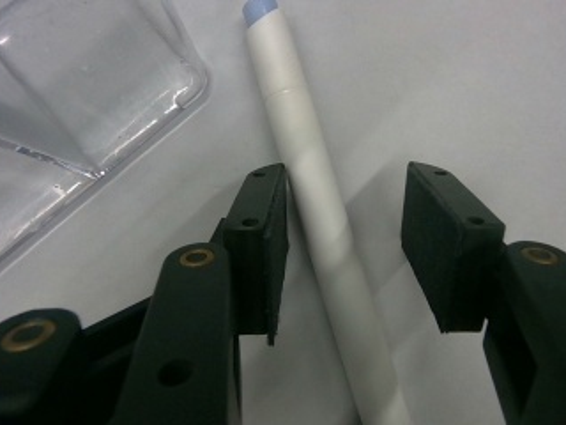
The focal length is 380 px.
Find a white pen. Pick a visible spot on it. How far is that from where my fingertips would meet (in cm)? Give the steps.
Where the fingertips would meet: at (355, 234), depth ≈ 11.2 cm
White pen: at (317, 213), depth ≈ 9.8 cm
Forward = object depth - fingertip depth = 9.8 - 11.2 = -1.4 cm
Right of the fingertips ≈ -1.1 cm
Down from the fingertips ≈ -0.6 cm
Total distance = √(forward² + right² + down²) = √((-1.4)² + (-1.1)² + (-0.6)²) = 1.9 cm
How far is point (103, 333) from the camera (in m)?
0.06
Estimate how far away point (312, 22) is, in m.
0.12
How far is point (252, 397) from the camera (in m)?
0.10
